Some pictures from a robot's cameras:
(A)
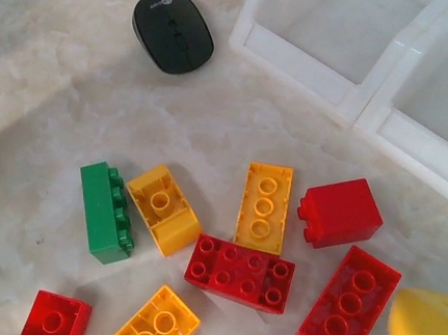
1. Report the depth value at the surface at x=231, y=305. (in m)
0.268
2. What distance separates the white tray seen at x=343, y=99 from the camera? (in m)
0.288
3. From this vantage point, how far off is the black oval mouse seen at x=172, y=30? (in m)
0.345
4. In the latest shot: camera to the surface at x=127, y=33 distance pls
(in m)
0.384
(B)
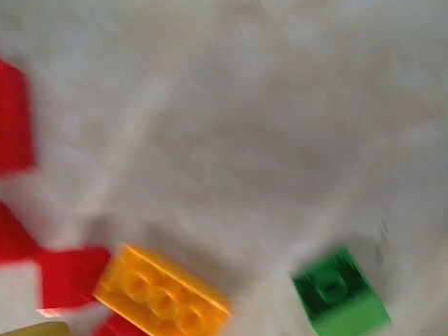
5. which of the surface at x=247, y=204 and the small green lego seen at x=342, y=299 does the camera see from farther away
surface at x=247, y=204
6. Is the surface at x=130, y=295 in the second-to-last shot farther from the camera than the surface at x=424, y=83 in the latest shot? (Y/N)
Y
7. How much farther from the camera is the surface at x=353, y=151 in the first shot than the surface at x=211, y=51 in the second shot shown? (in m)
0.093
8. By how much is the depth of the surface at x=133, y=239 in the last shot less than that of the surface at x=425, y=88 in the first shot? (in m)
0.121
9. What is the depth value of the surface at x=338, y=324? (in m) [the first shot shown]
0.243
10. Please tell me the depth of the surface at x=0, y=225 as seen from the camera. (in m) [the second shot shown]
0.222
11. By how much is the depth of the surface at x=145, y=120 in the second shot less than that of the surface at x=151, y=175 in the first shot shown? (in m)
0.062
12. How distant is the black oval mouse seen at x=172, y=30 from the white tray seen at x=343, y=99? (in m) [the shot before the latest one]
0.155
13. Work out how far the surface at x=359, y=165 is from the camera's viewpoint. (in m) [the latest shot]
0.192
